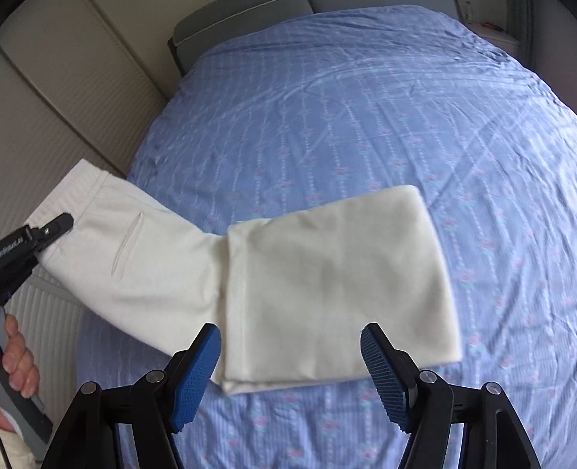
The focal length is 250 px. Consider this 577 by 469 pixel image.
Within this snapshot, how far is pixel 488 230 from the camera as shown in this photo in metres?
0.288

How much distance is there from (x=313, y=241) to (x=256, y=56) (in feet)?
3.216

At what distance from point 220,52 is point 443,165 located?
124.1cm

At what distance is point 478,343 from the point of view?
0.229 m

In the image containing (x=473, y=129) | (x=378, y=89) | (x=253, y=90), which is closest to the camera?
(x=473, y=129)

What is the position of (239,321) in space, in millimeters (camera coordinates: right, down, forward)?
(-74, 131, 355)

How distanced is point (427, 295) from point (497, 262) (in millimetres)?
135

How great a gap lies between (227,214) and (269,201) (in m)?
0.087

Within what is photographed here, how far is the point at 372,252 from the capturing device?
1.041 feet

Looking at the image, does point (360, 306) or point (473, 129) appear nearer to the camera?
point (360, 306)

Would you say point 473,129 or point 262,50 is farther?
point 262,50

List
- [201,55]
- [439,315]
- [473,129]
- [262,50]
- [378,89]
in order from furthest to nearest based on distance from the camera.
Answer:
1. [201,55]
2. [262,50]
3. [378,89]
4. [473,129]
5. [439,315]

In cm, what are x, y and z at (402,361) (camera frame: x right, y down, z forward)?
(4.3, 4.6, 7.7)

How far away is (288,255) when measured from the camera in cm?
36.8

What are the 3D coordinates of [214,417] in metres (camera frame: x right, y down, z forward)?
(-0.117, 0.280, 0.295)

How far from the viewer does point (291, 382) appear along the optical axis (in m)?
0.277

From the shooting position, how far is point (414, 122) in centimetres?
42.8

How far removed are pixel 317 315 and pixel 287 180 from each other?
0.253m

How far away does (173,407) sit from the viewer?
59 mm

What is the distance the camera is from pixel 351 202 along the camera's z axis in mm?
346

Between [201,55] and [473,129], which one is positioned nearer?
[473,129]

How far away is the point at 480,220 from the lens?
0.299 meters

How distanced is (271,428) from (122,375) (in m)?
0.362
